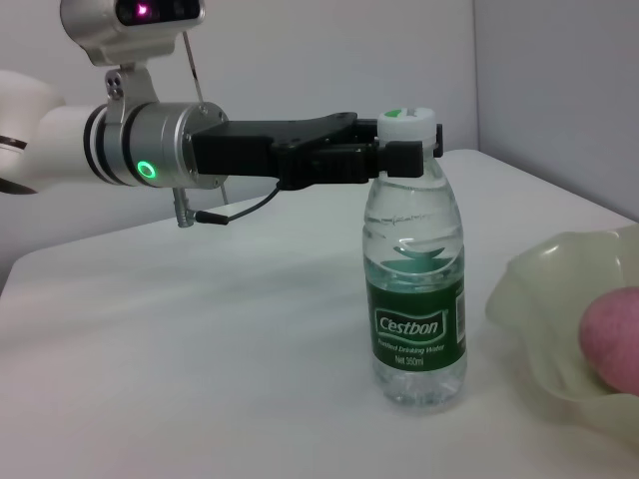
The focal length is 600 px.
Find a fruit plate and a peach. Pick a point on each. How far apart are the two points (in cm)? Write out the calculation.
Fruit plate: at (539, 300), depth ≈ 41.3 cm
Peach: at (614, 334), depth ≈ 34.2 cm
Offset across the image ≈ 2.1 cm
Depth offset = 41.3 − 34.2 = 7.1 cm
Total distance = √(offset across the image² + depth offset²) = √(2.1² + 7.1²) = 7.4 cm
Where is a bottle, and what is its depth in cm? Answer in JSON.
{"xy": [418, 300], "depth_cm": 35.5}
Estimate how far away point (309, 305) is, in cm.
51.5
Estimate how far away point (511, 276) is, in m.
0.407
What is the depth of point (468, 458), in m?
0.340
